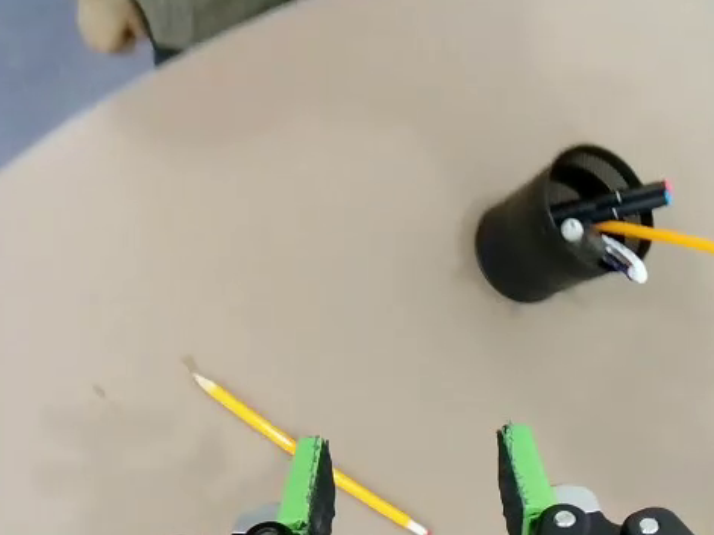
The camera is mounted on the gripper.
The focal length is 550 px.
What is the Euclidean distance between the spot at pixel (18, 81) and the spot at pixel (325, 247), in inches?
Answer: It's about 52.5 inches.
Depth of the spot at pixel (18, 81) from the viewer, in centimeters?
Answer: About 122.0 centimeters from the camera.
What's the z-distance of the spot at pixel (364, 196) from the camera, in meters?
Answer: Maybe 0.372 meters.
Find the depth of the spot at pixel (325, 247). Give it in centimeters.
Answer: I'd say 35.7 centimeters.
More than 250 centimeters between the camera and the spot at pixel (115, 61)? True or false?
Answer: false
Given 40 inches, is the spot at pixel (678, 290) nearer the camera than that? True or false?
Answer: true
